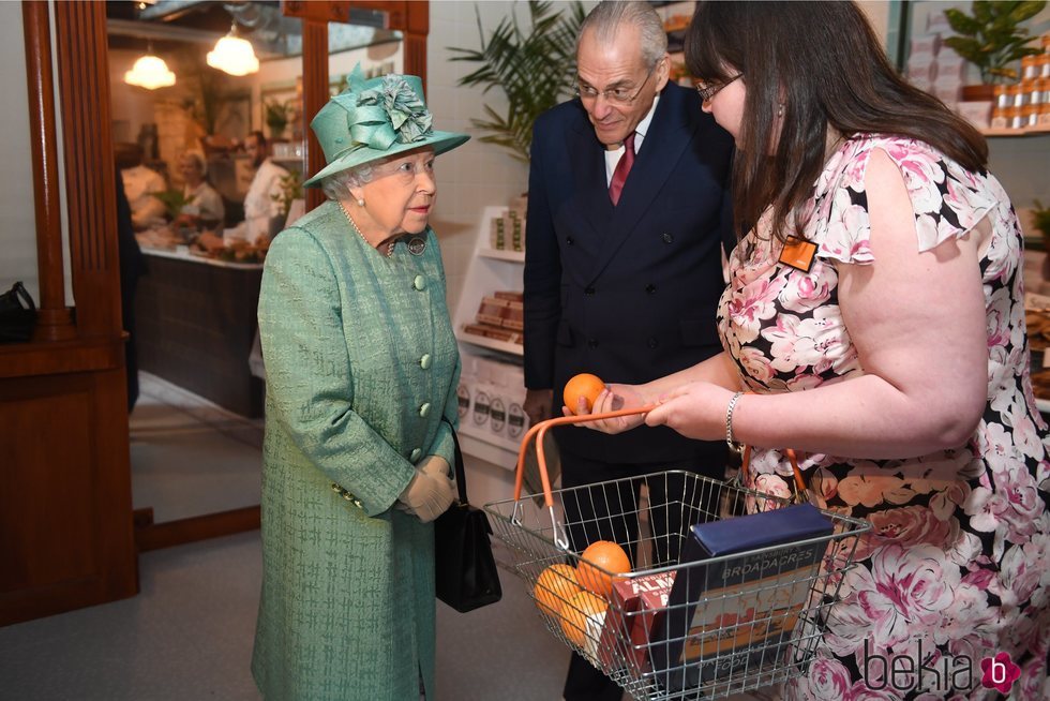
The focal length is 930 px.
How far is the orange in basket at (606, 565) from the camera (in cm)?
125.4
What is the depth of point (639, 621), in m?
1.129
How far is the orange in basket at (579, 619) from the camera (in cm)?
117.2
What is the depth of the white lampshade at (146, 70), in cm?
367.6
